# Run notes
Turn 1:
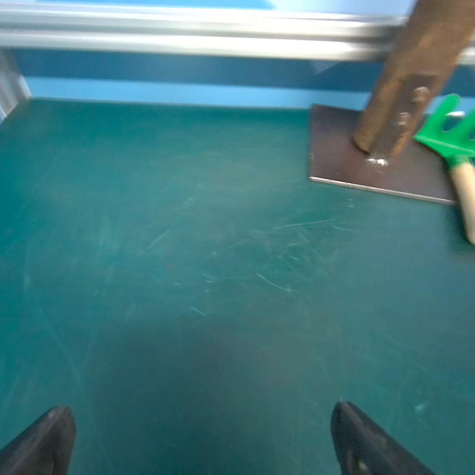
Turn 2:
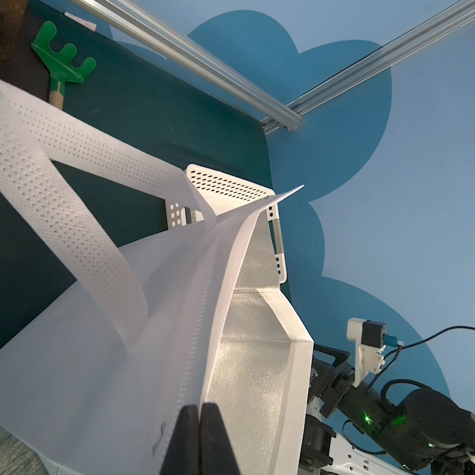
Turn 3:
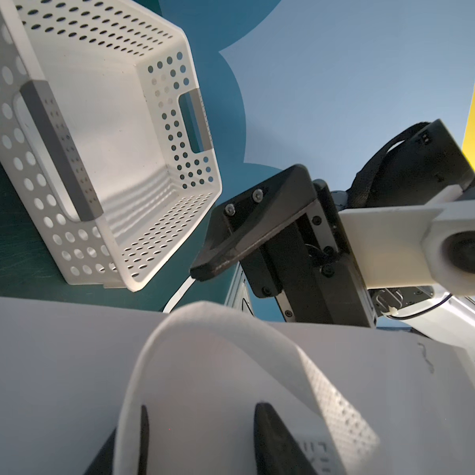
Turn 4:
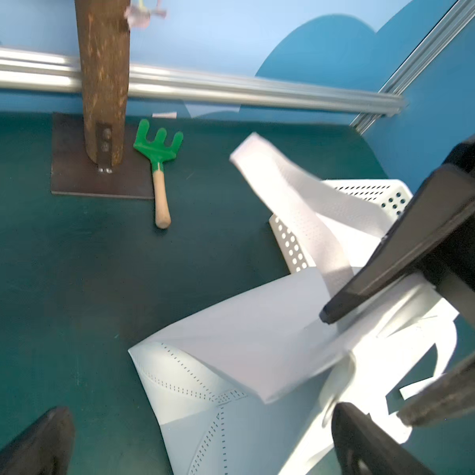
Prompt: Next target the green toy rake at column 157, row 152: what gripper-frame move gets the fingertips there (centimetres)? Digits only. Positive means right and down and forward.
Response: -7.2, -3.2, +37.0

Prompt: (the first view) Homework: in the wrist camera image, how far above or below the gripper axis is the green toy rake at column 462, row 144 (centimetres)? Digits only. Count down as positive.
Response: -5.8

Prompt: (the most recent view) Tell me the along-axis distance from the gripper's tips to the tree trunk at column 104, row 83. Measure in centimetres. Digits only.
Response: 26.5

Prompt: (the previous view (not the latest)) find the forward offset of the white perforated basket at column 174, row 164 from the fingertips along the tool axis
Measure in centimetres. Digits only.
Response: 38.3

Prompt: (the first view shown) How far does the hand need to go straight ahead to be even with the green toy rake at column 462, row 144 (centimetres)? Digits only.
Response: 22.7

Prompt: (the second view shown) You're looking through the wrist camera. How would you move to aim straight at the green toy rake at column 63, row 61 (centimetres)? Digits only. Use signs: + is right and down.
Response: -19.4, -14.3

